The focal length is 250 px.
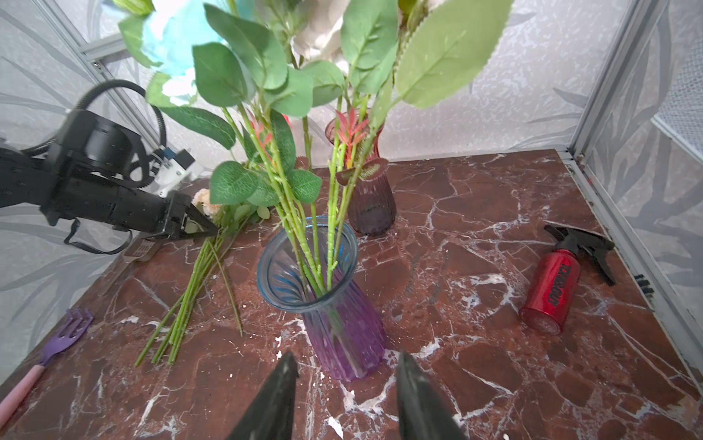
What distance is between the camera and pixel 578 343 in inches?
12.73

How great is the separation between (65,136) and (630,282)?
769mm

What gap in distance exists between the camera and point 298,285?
274 millimetres

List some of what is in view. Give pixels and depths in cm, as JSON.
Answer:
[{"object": "red spray bottle", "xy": [551, 285], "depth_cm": 33.3}, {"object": "purple hand rake", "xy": [57, 334], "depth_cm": 54.7}]

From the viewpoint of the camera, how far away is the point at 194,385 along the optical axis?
40.7cm

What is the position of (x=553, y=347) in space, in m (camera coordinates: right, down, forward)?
(0.280, 0.155, 0.327)

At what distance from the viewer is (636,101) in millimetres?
442

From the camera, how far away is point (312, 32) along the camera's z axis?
6.30 inches

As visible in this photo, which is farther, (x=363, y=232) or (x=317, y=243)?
(x=363, y=232)

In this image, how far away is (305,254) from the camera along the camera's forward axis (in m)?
0.25

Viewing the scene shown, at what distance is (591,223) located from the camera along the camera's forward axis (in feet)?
1.40

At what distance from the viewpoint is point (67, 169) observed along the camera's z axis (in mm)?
303

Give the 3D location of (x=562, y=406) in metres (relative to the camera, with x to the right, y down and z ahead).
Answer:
(0.259, 0.202, 0.290)

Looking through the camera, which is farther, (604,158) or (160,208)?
(604,158)

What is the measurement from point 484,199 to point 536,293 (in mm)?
227

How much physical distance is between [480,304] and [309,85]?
1.267ft

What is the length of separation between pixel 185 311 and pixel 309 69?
513 millimetres

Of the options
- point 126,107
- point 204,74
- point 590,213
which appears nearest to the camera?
point 204,74
